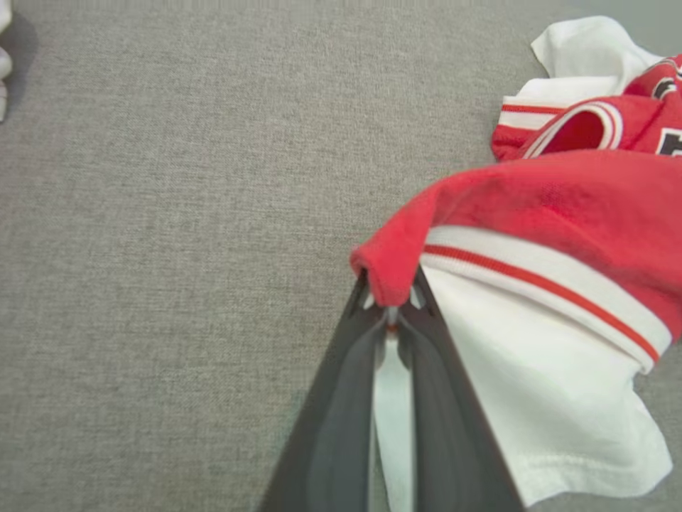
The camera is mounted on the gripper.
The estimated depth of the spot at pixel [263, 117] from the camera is 174 mm.
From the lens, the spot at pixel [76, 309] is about 138 mm away.
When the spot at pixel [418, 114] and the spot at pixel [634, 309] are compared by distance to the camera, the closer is the spot at pixel [634, 309].
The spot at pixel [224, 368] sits 135 mm from the camera.
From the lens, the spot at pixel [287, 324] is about 141 mm away.
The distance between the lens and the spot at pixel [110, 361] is 133 mm.
